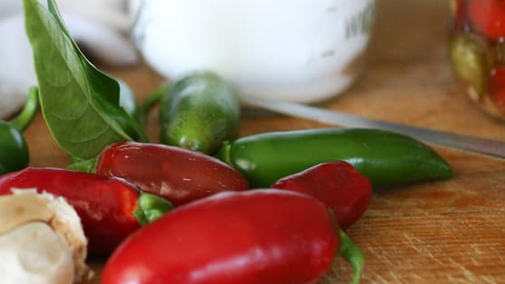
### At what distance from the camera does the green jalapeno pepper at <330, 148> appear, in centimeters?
47.1

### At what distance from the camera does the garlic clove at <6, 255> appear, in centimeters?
41.2

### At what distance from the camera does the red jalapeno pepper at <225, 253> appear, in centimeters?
40.9

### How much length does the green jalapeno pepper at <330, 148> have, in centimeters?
6.8

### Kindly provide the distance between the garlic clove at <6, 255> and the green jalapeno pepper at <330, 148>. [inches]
4.4

